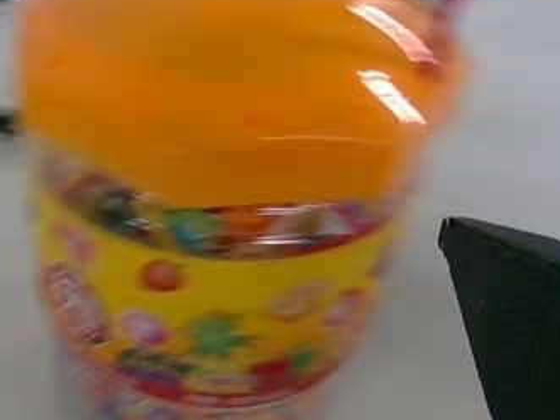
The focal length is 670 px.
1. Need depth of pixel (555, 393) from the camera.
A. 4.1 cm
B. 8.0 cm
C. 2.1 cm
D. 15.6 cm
B
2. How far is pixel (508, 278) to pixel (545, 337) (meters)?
0.011 m
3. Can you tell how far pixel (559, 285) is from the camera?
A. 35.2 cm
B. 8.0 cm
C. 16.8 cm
B
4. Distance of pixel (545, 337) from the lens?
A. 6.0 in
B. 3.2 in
B
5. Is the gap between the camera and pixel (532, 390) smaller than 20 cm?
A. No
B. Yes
B
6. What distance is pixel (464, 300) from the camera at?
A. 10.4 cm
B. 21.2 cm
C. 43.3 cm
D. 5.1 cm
A
